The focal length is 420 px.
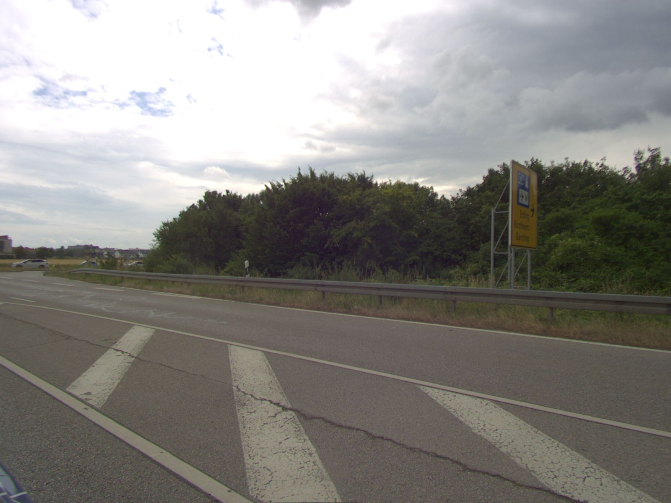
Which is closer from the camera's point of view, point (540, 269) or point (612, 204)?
point (540, 269)

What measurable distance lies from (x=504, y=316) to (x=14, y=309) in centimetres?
1313

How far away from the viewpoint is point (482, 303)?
31.4ft

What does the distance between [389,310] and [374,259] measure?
436 inches

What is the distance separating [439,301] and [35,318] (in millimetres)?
9818

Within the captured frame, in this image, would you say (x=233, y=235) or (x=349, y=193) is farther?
(x=233, y=235)

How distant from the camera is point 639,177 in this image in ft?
66.3

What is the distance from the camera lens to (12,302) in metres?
14.0

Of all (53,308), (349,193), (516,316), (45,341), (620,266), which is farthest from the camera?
(349,193)

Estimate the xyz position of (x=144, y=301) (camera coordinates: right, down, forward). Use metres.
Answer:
(-6.49, 1.64, 13.94)

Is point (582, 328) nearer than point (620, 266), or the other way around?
point (582, 328)

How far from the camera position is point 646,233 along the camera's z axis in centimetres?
1599

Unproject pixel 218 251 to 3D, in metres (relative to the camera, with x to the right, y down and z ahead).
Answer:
(-10.03, 0.01, 35.28)

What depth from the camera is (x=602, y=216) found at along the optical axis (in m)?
16.4

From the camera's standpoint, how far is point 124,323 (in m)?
9.13

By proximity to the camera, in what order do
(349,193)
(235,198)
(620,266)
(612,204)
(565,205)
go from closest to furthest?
(620,266)
(612,204)
(565,205)
(349,193)
(235,198)

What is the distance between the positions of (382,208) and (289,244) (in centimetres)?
718

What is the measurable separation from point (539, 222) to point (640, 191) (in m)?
10.6

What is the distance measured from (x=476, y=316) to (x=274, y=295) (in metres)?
6.63

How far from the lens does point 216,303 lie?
43.6ft

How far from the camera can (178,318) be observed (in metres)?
9.96

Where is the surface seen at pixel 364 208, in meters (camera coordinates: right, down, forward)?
(1.52, -2.20, 22.27)

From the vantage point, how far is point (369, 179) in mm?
27909
